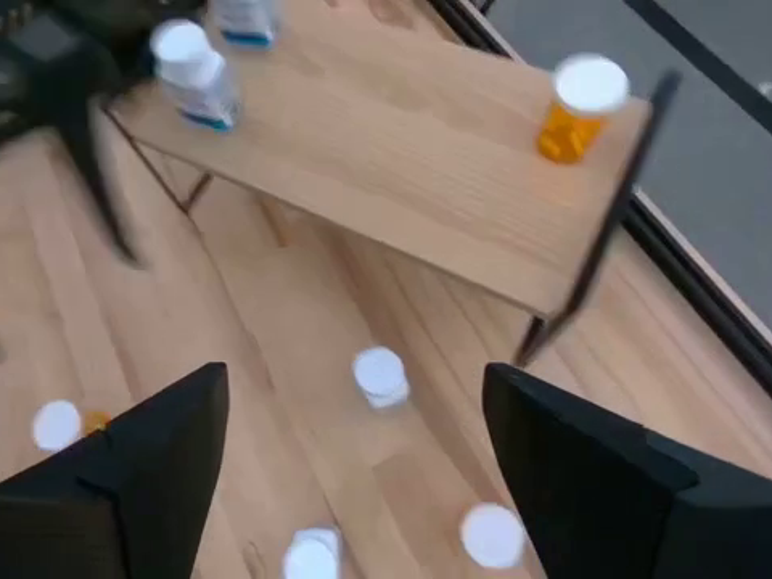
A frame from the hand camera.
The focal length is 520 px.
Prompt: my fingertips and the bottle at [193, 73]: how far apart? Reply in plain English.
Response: Measured from the fingertips, the bottle at [193, 73] is 0.359 m away.

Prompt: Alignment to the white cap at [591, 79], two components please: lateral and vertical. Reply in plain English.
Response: To center the white cap at [591, 79] on the tool axis, the gripper moves 0.172 m right and 0.067 m up.

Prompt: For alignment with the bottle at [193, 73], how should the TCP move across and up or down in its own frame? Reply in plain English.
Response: The sideways and vertical offset from the gripper's axis to the bottle at [193, 73] is 0.102 m left and 0.073 m up.

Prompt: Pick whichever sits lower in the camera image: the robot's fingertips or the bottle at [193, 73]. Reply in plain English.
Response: In the camera image, the robot's fingertips appear lower than the bottle at [193, 73].

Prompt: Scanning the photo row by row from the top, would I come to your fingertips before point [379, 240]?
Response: No.

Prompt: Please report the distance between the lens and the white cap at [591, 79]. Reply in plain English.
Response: The depth at the white cap at [591, 79] is 0.340 m.

